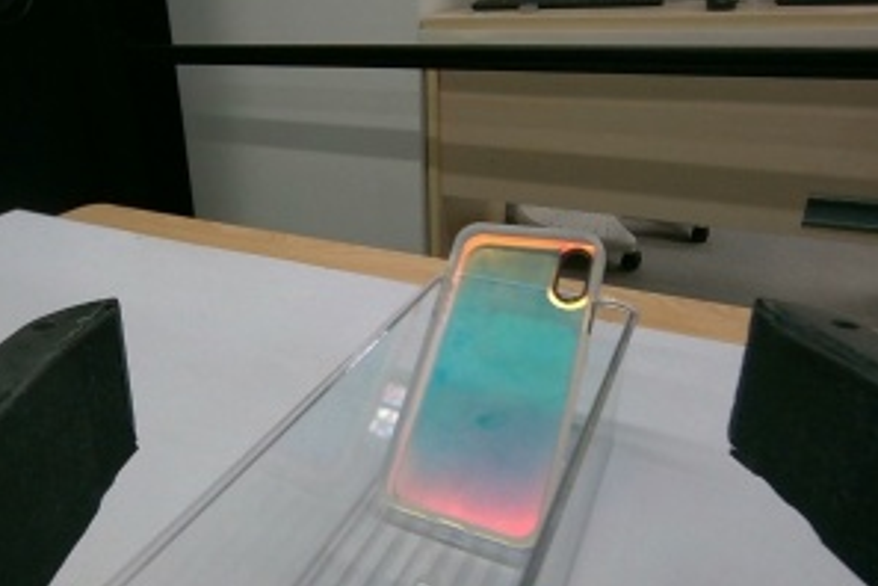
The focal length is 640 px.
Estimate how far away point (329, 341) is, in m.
0.41
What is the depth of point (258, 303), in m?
0.47
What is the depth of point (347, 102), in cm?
157.0
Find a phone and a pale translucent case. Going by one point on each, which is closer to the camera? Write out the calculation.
Phone: at (492, 403), depth ≈ 28.7 cm
Pale translucent case: at (285, 557), depth ≈ 23.9 cm
Compare the depths: 23.9 < 28.7
Closer to the camera: pale translucent case
